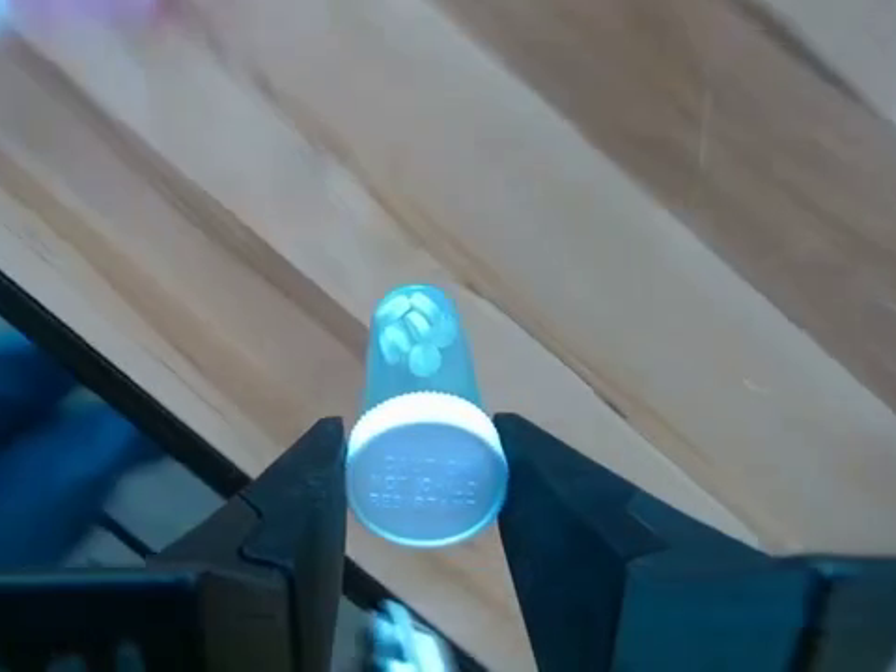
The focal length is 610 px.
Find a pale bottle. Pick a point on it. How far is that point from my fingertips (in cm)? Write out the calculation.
Where the fingertips would meet: pixel (426, 440), depth ~ 10.9 cm
Pale bottle: pixel (415, 420), depth ~ 9.1 cm
Forward = object depth - fingertip depth = 9.1 - 10.9 = -1.8 cm
Right of the fingertips ~ -0.3 cm
Down from the fingertips ~ -0.6 cm
Distance = sqrt(forward**2 + right**2 + down**2) = sqrt((-1.8)**2 + (-0.3)**2 + (-0.6)**2) = 1.9 cm
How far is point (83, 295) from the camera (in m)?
0.241
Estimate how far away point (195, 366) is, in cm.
23.8
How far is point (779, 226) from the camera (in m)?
0.151
